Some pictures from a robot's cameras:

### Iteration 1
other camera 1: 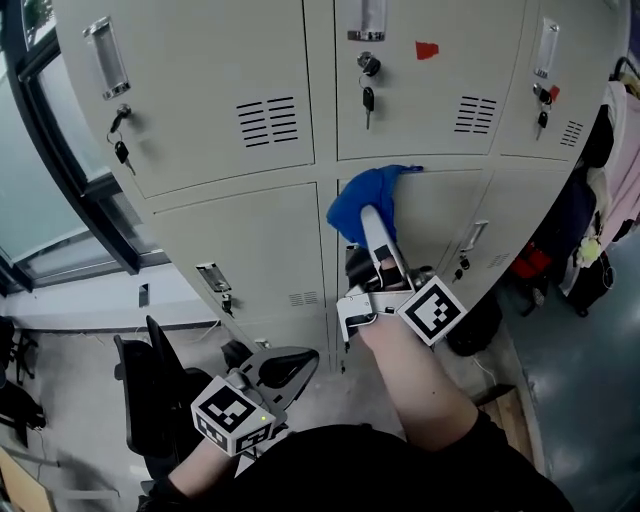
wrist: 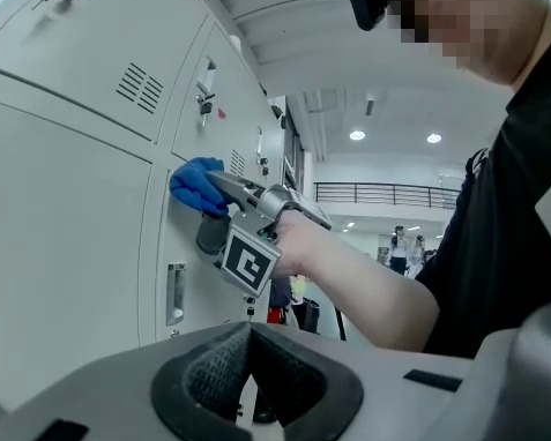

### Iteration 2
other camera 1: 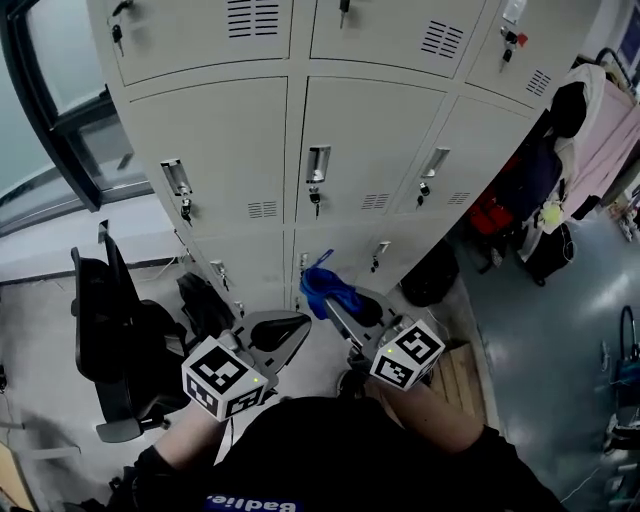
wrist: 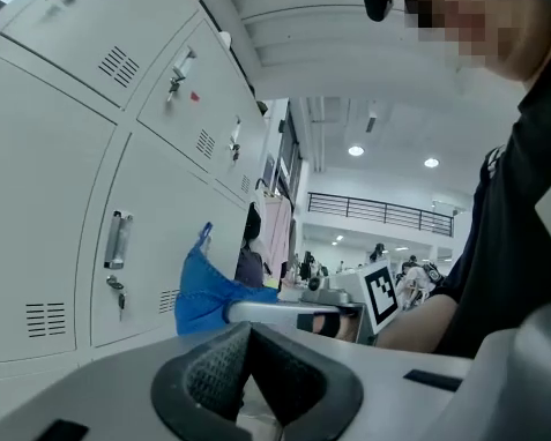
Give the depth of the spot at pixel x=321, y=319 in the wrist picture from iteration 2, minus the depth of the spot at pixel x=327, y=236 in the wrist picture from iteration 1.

-5.6cm

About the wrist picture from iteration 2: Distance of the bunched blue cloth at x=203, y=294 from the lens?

approximately 12.3cm

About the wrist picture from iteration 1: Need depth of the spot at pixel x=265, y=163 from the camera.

approximately 57.3cm

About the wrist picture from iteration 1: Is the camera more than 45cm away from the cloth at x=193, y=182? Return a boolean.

false

